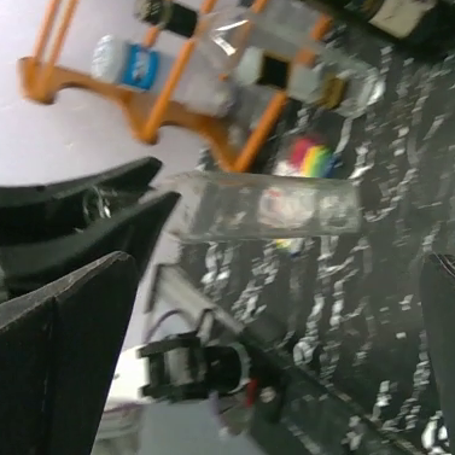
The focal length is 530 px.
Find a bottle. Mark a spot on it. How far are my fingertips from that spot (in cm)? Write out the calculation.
Where the fingertips would meet: at (278, 264), depth ≈ 14.9 cm
Bottle: at (338, 85), depth ≈ 59.3 cm
Ahead = object depth − fingertip depth = 59.3 − 14.9 = 44.4 cm
Right of the fingertips ≈ 4.4 cm
Down from the fingertips ≈ -15.0 cm
Straight-line distance = √(ahead² + right² + down²) = √(44.4² + 4.4² + (-15.0)²) = 47.1 cm
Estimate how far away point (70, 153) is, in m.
0.822
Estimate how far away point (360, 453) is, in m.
0.557
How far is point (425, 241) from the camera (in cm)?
53.5
